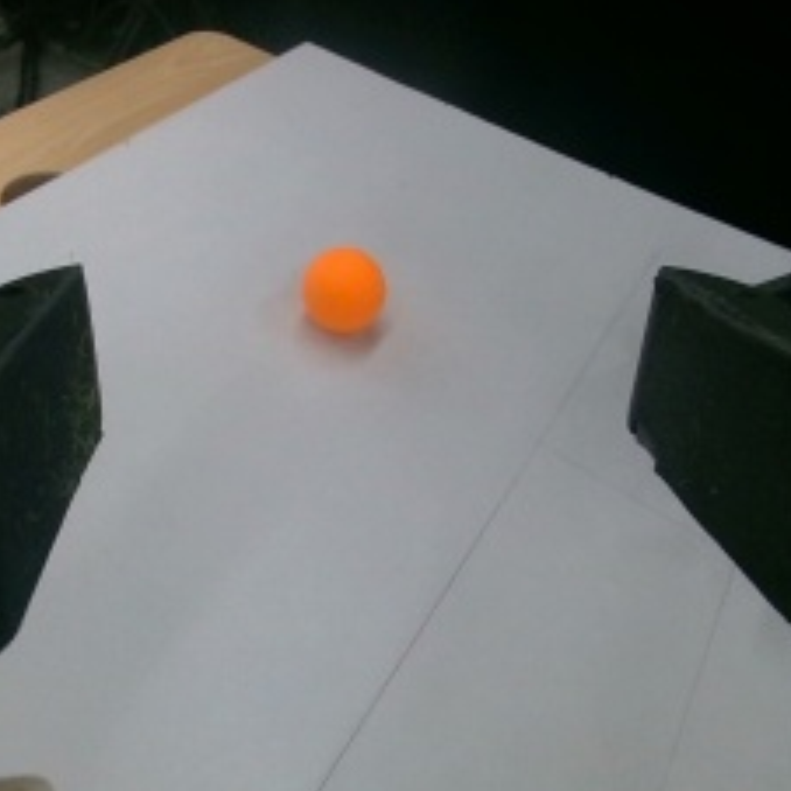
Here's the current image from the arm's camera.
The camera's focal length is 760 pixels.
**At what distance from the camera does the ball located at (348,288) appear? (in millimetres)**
approximately 349 millimetres

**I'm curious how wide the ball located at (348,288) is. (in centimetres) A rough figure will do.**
approximately 4 centimetres

